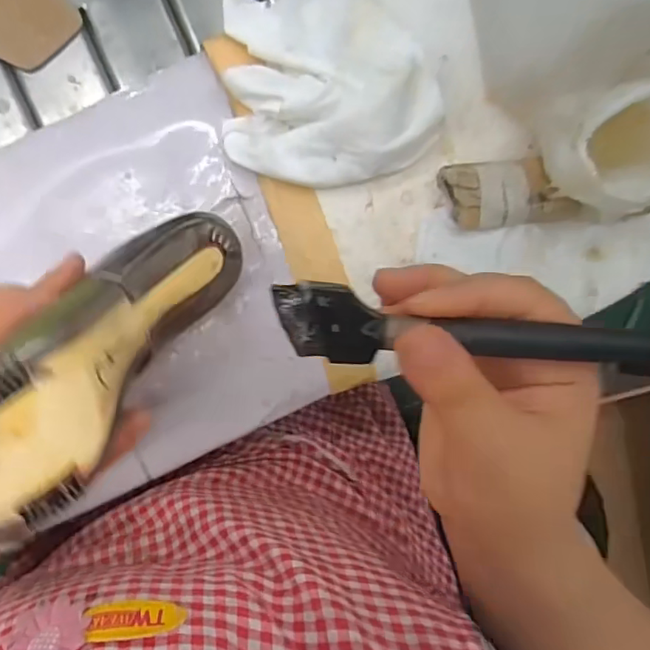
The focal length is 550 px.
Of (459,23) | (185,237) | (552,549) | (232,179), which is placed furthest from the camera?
(459,23)

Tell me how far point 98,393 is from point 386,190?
9.61 inches

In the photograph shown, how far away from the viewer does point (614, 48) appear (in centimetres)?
34.2

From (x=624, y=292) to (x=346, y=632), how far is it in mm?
312

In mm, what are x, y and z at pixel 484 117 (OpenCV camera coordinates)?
(99, -136, 415)

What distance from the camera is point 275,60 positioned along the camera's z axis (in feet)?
1.17

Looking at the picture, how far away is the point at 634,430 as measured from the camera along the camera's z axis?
72.1cm

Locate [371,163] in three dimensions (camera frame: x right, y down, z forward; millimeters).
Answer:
(22, -97, 362)

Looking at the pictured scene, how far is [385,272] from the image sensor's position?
0.24 metres

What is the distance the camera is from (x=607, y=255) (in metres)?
0.42

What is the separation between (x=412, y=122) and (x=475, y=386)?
213mm

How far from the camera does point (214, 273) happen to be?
30.5cm

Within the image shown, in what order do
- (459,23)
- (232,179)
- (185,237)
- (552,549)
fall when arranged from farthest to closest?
(459,23) > (232,179) > (185,237) > (552,549)

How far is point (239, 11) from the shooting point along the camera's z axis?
36.0 cm

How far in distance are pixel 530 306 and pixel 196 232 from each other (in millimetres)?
164

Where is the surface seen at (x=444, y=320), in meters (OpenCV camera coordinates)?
(0.040, 0.000, 0.216)

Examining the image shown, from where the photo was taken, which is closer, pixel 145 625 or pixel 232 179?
pixel 145 625

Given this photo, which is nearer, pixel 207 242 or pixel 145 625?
pixel 145 625

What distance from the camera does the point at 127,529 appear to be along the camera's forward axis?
0.30 meters

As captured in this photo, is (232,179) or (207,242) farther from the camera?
(232,179)

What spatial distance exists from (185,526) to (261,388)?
0.12m

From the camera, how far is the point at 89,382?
0.22 meters

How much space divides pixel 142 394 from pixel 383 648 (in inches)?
8.62
